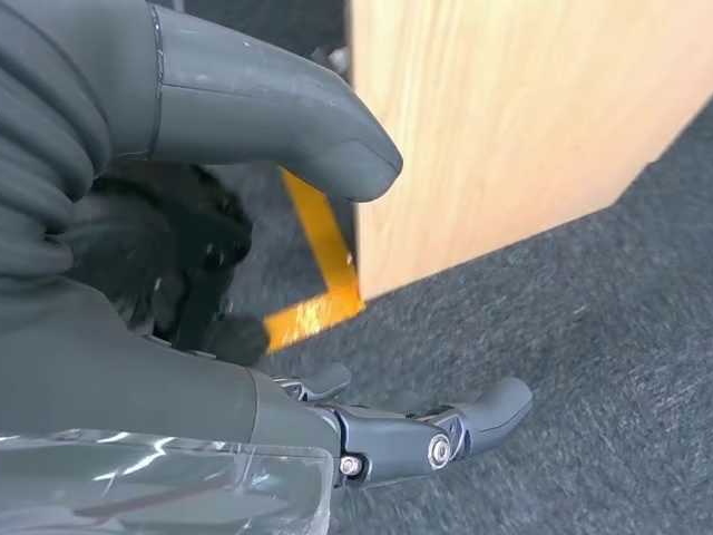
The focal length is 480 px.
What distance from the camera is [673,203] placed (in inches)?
37.81

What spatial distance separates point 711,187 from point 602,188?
0.342 metres

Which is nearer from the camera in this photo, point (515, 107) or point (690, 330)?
point (515, 107)

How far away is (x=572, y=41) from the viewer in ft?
1.532

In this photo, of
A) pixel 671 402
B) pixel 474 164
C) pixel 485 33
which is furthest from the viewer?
pixel 671 402

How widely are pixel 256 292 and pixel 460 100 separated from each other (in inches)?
21.62

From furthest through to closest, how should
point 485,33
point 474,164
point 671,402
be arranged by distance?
point 671,402 → point 474,164 → point 485,33

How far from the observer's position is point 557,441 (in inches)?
30.50

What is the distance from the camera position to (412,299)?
2.911 feet

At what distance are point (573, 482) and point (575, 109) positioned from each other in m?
0.581

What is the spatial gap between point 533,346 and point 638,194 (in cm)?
43.0

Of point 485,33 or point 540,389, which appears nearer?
point 485,33

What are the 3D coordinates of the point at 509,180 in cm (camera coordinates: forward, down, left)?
(68.3, -12.8, -22.5)

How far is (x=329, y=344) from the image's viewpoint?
85.7 centimetres

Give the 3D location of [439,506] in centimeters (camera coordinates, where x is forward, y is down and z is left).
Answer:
(74.3, 37.9, -13.3)

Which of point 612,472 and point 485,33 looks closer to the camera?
point 485,33

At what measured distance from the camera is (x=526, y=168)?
67.5cm

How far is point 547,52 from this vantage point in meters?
0.469

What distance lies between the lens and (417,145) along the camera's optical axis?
52.7 cm

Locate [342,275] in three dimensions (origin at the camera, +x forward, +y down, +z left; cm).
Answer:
(91.1, 1.6, 2.3)

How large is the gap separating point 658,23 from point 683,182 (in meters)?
0.631

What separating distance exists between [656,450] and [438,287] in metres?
0.469

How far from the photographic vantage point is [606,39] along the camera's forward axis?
1.586 ft
